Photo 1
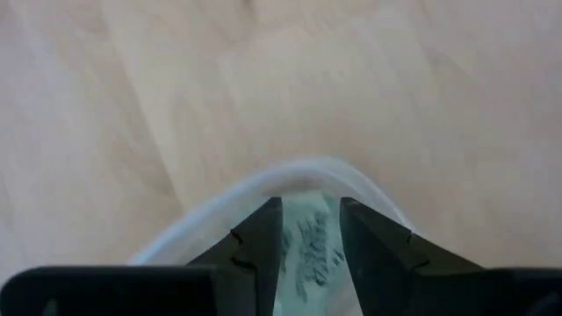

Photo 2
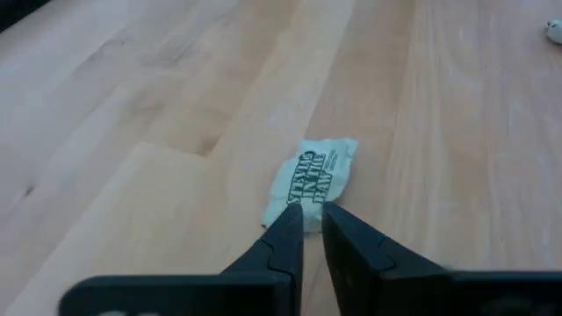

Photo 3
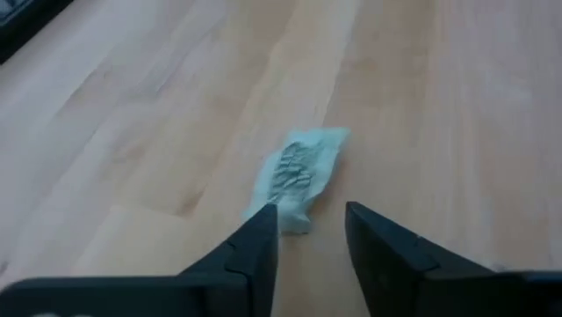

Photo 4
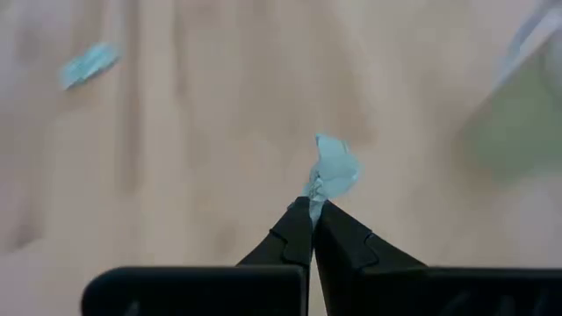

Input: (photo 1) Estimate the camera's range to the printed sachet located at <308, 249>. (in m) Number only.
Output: 0.137
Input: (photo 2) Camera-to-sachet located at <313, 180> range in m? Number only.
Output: 0.136
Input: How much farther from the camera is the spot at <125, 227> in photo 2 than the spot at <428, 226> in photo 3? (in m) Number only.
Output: 0.025
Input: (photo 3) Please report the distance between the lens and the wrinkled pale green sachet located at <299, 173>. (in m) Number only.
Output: 0.124
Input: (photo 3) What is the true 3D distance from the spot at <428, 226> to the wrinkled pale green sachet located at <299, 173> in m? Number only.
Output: 0.056
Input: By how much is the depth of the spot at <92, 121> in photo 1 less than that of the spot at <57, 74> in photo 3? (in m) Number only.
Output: 0.079
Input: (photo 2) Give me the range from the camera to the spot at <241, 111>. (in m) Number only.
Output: 0.179
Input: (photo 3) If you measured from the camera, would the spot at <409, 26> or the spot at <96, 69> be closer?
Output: spot at <409, 26>
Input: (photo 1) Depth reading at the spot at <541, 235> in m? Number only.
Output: 0.133
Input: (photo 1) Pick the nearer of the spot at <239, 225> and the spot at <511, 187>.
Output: spot at <239, 225>
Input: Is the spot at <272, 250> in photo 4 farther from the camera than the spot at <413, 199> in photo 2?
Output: no
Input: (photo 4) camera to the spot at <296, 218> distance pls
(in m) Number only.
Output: 0.085
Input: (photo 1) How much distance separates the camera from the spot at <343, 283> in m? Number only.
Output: 0.140
